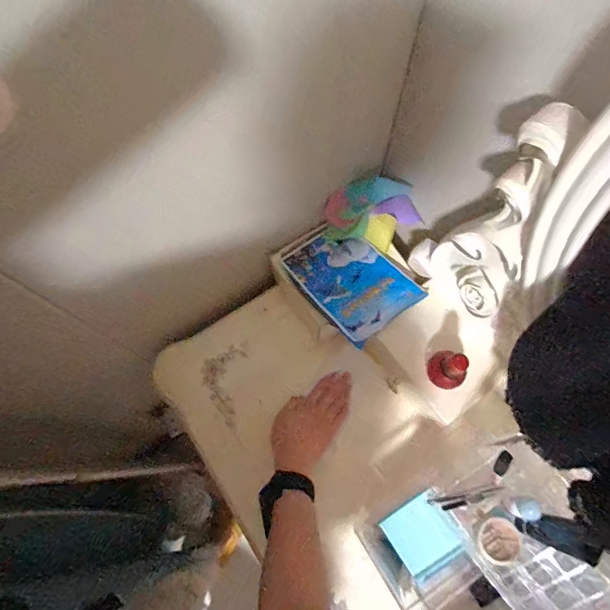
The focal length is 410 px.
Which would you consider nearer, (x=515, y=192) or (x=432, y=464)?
(x=515, y=192)

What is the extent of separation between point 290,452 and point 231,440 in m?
0.113

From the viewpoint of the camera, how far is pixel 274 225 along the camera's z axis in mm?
630

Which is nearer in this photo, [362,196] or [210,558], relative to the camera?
[362,196]

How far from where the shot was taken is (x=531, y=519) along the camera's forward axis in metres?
0.460

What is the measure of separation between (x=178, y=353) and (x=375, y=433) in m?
0.347

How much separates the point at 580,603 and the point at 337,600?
0.293 meters

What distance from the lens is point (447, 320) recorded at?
604 millimetres

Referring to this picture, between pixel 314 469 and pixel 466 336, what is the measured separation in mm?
299

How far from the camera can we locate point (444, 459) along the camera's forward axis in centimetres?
61.9

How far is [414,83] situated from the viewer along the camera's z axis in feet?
1.693

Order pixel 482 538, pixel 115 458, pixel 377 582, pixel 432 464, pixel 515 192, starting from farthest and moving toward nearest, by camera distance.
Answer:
pixel 115 458, pixel 432 464, pixel 377 582, pixel 482 538, pixel 515 192

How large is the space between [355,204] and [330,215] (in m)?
0.044

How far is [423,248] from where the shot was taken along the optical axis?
23.92 inches

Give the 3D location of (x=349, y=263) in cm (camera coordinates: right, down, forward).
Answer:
(7.2, -6.7, 65.9)

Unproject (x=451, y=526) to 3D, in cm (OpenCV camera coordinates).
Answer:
(18.7, 28.1, 51.7)

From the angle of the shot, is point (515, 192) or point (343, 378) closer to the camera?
point (515, 192)

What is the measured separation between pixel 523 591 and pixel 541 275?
35.9 centimetres

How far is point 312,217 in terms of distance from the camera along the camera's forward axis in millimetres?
652

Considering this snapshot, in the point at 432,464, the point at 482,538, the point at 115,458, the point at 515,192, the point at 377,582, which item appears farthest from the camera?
the point at 115,458

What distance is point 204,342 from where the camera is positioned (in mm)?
692

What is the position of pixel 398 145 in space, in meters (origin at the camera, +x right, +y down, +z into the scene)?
(0.135, -0.231, 0.588)

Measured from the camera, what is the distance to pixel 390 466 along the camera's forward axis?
2.059 ft
